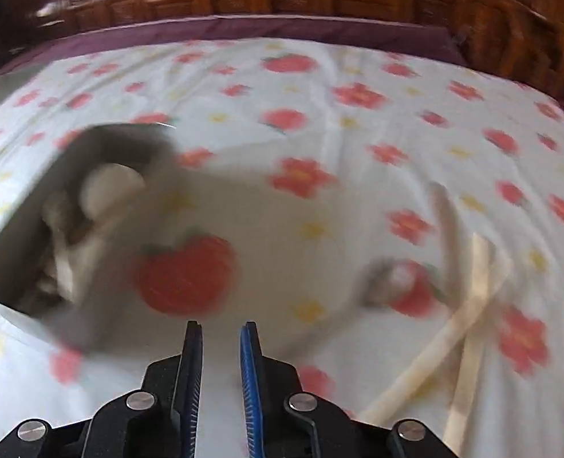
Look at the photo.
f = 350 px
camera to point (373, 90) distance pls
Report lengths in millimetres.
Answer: In camera coordinates, point (373, 90) has a depth of 439mm.
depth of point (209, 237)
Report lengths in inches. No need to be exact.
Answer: From the lens, point (209, 237) is about 11in away.
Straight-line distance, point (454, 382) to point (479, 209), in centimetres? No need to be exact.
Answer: A string stretched from point (454, 382) to point (479, 209) would measure 17cm.
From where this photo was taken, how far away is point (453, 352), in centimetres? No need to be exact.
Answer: Point (453, 352) sits 21cm from the camera.
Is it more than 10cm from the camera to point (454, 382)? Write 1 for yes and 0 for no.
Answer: 1
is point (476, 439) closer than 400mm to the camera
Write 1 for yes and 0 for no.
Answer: 1
